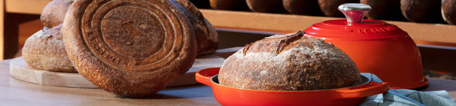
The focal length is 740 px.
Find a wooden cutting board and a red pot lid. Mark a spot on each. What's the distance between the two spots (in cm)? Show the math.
Wooden cutting board: pixel (82, 82), depth: about 125.6 cm
Red pot lid: pixel (355, 26), depth: about 123.4 cm
Offset in the image plane: about 47.1 cm
Depth offset = 125.6 - 123.4 = 2.2 cm
Distance = sqrt(offset in the image plane^2 + depth offset^2) = sqrt(47.1^2 + 2.2^2) = 47.2 cm
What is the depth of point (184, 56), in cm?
116.0
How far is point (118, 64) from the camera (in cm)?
113.6
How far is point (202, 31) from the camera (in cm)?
152.9
